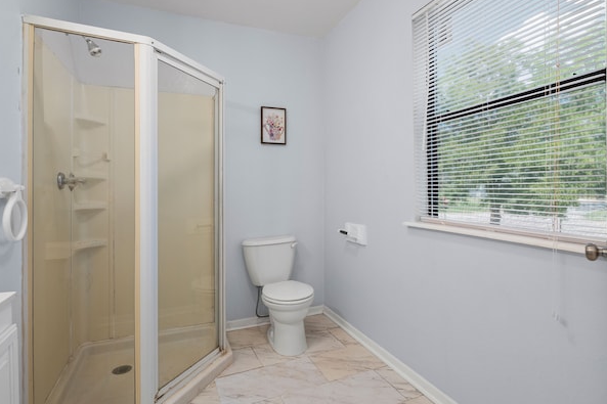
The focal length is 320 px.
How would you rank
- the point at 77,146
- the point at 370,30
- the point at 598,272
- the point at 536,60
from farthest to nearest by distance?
1. the point at 370,30
2. the point at 77,146
3. the point at 536,60
4. the point at 598,272

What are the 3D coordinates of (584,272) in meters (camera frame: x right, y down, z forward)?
(0.95, 0.24, 1.09)

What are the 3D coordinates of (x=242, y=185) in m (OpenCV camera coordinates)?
(-0.52, -0.14, 2.65)

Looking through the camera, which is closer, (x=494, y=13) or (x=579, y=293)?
(x=579, y=293)

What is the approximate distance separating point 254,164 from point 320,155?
0.63 metres

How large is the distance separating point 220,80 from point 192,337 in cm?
164

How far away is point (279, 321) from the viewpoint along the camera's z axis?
220 centimetres

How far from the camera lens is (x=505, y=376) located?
53.9 inches

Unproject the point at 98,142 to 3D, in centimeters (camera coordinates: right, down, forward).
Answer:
(-101, -29, 154)

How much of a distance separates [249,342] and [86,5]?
8.97 feet

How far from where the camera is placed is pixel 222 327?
6.98 feet

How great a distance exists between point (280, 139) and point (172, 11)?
50.8 inches

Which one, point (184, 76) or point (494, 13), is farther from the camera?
point (184, 76)

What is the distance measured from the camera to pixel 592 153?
1091 millimetres

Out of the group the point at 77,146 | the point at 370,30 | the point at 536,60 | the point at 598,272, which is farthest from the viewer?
the point at 370,30

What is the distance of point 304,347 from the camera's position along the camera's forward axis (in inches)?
88.8

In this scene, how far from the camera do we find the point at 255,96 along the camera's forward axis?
2.67 meters

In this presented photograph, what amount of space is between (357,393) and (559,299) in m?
1.14

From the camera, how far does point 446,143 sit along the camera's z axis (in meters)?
1.70

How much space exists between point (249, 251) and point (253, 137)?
95cm

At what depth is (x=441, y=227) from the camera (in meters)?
1.65

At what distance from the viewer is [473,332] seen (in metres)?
1.51
